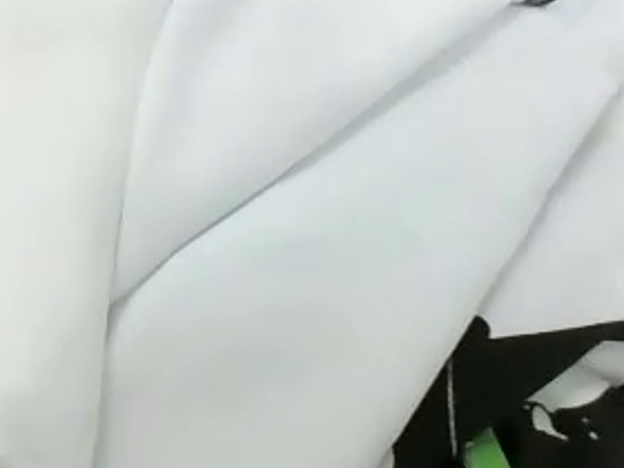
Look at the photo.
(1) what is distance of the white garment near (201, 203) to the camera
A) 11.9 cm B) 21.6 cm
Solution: A
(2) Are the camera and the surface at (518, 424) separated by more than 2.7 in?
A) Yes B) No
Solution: A
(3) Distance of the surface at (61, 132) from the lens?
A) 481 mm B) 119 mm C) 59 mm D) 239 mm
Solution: B
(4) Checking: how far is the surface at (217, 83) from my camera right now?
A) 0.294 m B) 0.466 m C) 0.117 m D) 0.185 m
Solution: C
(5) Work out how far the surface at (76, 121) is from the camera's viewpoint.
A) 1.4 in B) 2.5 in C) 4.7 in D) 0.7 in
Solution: C
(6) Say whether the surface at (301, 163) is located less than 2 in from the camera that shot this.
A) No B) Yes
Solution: A
